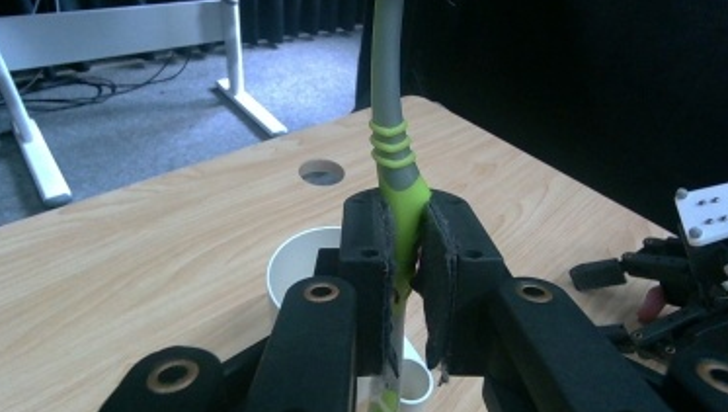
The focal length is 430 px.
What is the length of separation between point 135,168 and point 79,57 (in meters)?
0.424

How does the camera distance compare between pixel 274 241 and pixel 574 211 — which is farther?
pixel 574 211

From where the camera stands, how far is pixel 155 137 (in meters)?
1.520

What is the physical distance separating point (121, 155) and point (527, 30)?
4.331ft

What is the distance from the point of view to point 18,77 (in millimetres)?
1596

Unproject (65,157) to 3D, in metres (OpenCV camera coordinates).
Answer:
(-0.971, -0.159, 1.369)

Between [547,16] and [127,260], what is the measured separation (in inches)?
44.83

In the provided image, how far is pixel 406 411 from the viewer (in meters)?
0.183

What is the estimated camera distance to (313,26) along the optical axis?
245.3 cm

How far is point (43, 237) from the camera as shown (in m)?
0.347

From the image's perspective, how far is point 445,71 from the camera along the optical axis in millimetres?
1402

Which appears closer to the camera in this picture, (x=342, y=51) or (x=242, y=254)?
(x=242, y=254)

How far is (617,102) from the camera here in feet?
3.368

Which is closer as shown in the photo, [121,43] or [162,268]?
[162,268]

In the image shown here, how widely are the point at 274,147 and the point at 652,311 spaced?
40.6 centimetres

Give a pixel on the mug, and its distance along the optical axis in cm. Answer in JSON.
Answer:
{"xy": [303, 266], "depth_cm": 25.9}

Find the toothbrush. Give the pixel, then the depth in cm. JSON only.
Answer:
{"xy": [395, 163], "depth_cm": 9.7}

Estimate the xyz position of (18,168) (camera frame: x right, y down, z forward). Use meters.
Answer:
(-1.097, -0.118, 1.334)

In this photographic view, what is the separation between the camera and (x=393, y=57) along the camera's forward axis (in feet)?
0.302
